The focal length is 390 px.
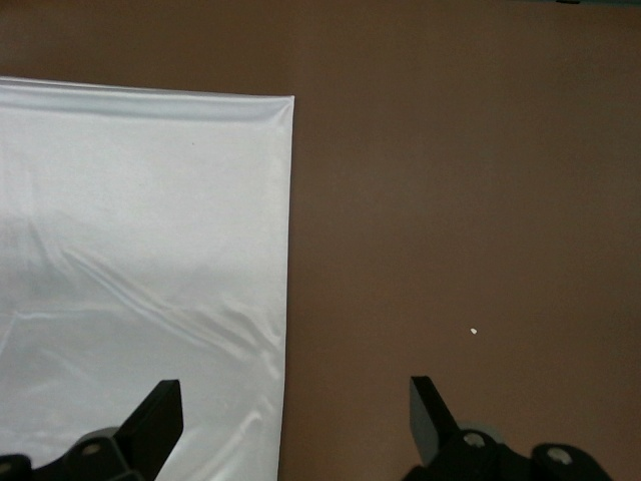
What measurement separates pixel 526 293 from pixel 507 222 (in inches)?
4.39

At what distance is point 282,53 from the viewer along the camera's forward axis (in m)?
0.589

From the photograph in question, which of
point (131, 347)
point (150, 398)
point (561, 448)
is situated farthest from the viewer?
point (131, 347)

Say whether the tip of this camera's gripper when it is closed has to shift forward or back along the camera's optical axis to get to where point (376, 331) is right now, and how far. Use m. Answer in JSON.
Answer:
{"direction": "forward", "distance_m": 0.420}

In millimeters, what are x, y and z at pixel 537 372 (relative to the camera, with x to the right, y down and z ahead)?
(329, 200, 589)

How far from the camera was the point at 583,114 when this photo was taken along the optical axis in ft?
1.951

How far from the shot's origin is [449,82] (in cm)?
58.9

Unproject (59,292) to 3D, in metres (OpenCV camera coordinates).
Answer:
(-0.389, 0.074, 0.567)

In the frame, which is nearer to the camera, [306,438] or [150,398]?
[150,398]

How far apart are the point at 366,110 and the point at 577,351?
492 mm

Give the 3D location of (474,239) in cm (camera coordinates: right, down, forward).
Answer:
(23.0, -0.3, 58.9)

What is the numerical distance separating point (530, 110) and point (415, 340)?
394 millimetres

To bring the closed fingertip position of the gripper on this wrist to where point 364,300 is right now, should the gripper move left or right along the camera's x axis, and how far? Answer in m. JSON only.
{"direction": "right", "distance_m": 0.072}

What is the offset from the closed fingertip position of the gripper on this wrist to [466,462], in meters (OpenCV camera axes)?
(0.046, -0.005, -0.069)

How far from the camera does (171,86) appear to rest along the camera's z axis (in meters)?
0.582

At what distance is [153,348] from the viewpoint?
0.568 m

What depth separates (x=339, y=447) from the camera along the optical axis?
22.99 inches

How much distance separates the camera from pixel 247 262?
1.891 feet

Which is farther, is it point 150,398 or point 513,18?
point 513,18

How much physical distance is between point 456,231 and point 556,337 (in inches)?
8.87

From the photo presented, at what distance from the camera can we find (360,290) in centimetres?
58.3

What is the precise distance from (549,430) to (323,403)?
348 millimetres

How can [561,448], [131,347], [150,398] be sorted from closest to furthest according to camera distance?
[561,448] → [150,398] → [131,347]

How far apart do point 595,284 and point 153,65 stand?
0.756m

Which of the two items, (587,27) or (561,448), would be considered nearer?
(561,448)

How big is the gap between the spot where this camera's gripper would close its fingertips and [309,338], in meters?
0.426

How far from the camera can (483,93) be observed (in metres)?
0.590
